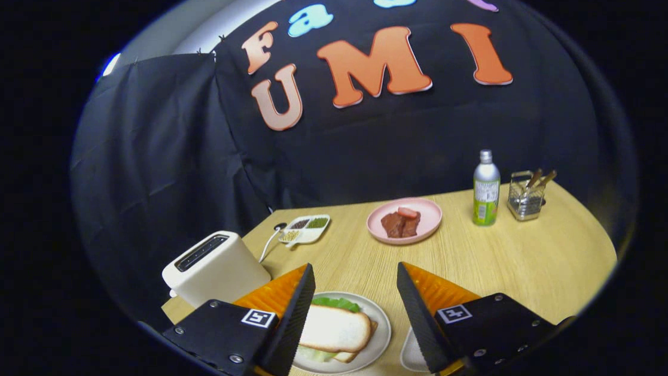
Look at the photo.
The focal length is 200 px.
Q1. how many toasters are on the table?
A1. just one

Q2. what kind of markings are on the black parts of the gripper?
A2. each side has a square black and white marker on it.

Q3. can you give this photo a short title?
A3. robot gripper over a breakfast table

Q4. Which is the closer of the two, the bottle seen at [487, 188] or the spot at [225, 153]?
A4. The bottle seen at [487, 188]

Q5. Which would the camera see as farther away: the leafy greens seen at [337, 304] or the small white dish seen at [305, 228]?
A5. The small white dish

